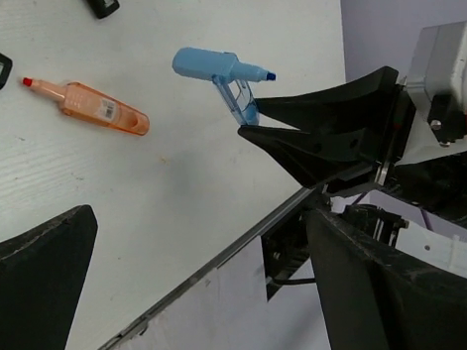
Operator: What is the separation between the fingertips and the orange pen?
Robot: ~19.6 centimetres
